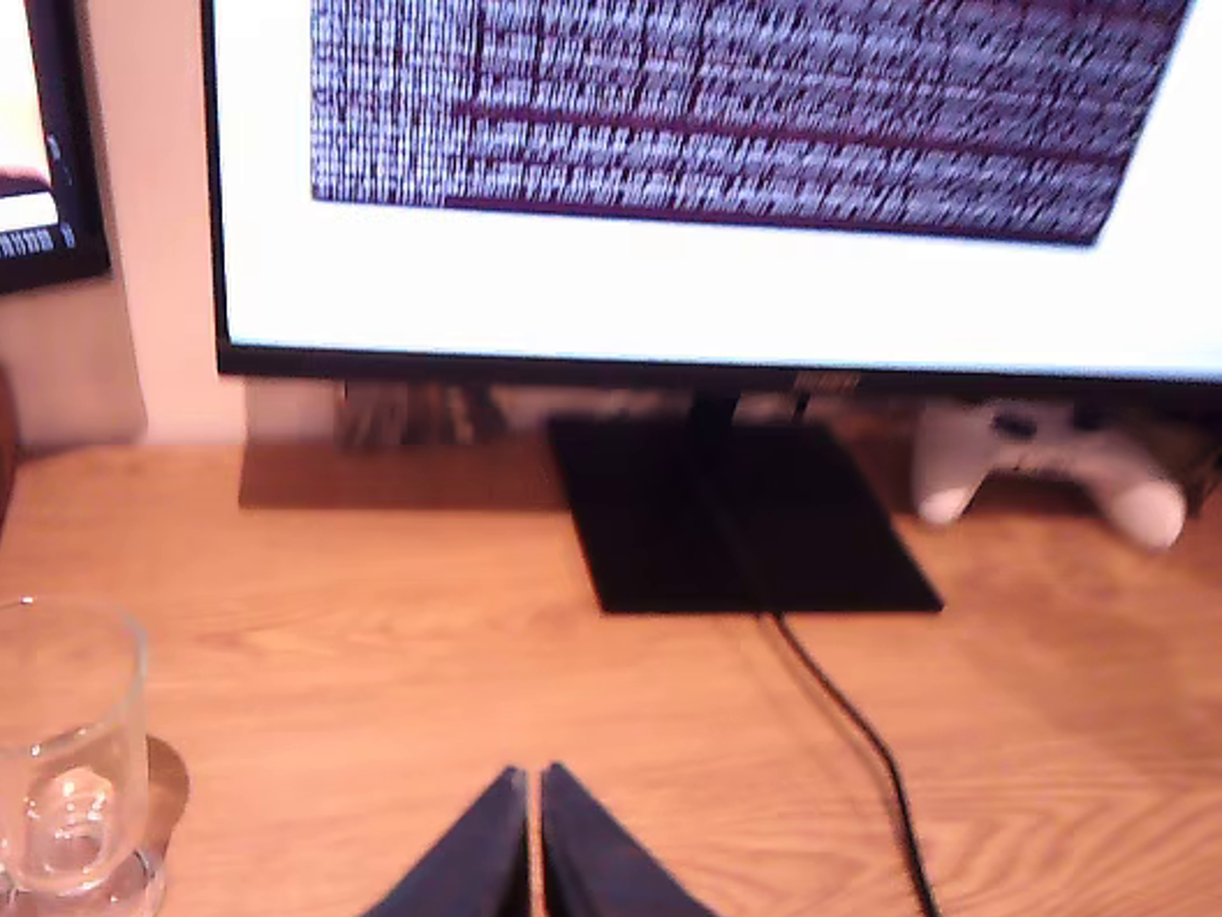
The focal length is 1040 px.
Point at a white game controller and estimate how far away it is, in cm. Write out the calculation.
Location: (1019, 438)
Edge pixels: (916, 455), (1171, 482)
Size in pixels = sqrt((1171 - 916)^2 + (482 - 455)^2) = 256 px
Physical size: about 14.5 cm
Distance = focal length * physical size / size in pixels = 1040 * 14.5 / 256 = 58.9 cm
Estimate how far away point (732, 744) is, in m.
0.47
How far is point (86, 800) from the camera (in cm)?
30.7
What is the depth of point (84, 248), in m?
0.47
